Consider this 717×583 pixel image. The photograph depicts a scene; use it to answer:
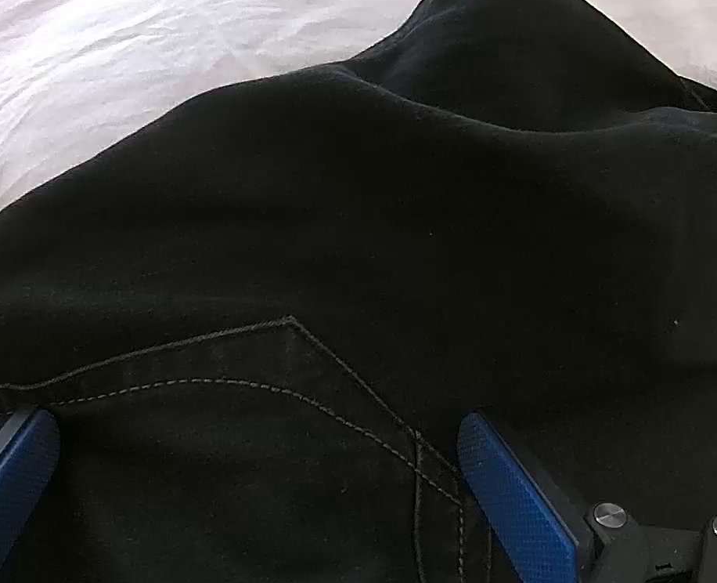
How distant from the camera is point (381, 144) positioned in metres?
0.14

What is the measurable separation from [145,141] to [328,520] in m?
0.12

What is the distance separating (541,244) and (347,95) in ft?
0.25

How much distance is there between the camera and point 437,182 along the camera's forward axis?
0.475 ft

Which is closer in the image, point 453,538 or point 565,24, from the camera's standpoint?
point 453,538

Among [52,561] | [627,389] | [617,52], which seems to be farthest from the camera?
[617,52]

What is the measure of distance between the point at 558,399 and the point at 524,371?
0.049 ft

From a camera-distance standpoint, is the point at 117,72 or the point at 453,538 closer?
the point at 453,538

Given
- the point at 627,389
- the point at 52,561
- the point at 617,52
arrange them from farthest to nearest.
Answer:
the point at 617,52, the point at 627,389, the point at 52,561

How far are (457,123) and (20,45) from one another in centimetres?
20.1

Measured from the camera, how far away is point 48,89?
0.16 m

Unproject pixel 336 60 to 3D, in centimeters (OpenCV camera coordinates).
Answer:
(-0.6, -9.5, 18.5)

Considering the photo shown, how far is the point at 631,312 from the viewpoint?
149 mm

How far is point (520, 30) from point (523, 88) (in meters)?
0.03

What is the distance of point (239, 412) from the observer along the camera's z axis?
12.0 centimetres

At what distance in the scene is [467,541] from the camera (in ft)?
0.39

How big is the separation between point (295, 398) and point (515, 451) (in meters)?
0.06

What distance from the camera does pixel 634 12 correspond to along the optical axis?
26.4 centimetres

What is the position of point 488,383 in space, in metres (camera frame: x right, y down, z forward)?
(0.038, 0.026, 0.135)

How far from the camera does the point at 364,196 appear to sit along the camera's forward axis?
0.14 m

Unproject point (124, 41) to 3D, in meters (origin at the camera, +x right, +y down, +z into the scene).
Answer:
(-0.099, -0.112, 0.175)

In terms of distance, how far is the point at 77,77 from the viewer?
0.16 meters

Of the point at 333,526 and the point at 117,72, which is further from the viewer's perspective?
the point at 117,72
